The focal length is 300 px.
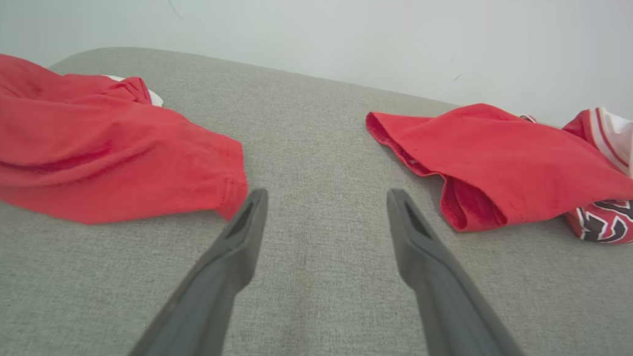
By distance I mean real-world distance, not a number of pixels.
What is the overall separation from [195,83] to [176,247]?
231 millimetres

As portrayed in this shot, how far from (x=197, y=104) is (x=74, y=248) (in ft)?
0.595

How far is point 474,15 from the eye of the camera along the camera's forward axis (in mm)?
542

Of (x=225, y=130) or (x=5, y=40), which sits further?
(x=5, y=40)

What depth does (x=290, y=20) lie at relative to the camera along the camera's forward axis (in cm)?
55.2

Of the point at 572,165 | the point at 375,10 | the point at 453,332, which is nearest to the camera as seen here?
the point at 453,332

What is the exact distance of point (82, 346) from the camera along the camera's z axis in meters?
0.155

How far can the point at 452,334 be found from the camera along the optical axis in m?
0.061

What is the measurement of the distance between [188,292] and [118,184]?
0.160 metres

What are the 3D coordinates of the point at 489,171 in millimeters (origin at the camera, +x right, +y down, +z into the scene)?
(141, -5, 241)

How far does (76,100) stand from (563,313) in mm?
414

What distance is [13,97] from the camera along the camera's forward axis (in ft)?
0.687

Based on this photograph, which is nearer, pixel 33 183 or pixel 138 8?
pixel 33 183

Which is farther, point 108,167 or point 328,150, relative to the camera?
point 328,150

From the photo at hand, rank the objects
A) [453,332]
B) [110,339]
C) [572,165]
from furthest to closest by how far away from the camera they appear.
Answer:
1. [572,165]
2. [110,339]
3. [453,332]

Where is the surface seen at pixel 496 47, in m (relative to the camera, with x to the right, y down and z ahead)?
(0.364, -0.264, 0.580)

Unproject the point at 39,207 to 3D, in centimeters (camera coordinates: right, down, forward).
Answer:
(-17.9, 1.9, 19.1)

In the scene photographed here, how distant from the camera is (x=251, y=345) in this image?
6.75 inches

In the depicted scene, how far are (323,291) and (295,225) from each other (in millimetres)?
52

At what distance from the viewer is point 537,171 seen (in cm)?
23.7

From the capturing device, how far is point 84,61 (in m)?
0.392

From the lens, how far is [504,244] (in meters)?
0.246

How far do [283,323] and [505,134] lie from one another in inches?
10.38
